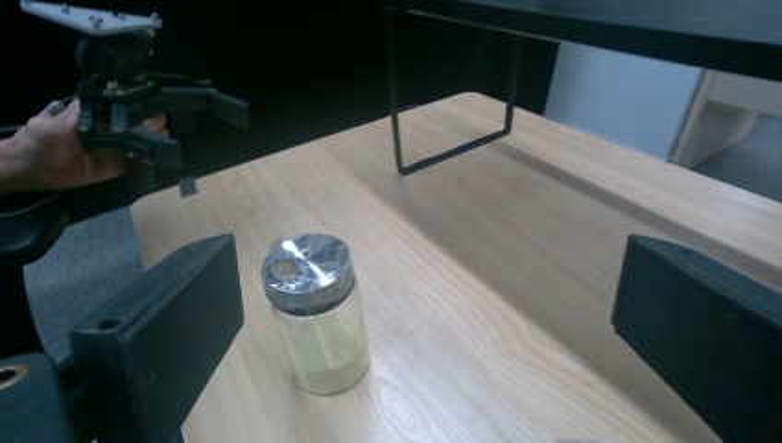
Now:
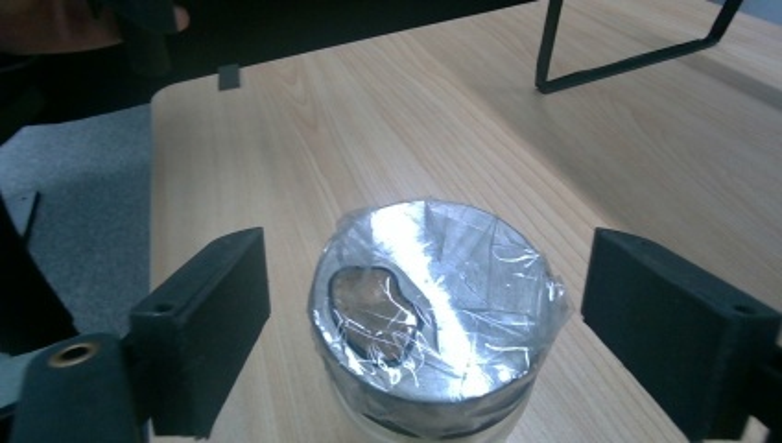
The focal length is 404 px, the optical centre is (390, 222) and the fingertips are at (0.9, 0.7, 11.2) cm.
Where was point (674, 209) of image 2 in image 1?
[476, 233]
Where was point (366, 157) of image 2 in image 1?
[290, 229]
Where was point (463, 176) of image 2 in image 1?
[353, 232]
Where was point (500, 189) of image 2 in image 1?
[376, 236]
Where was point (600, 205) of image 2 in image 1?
[432, 238]
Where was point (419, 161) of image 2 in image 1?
[325, 227]
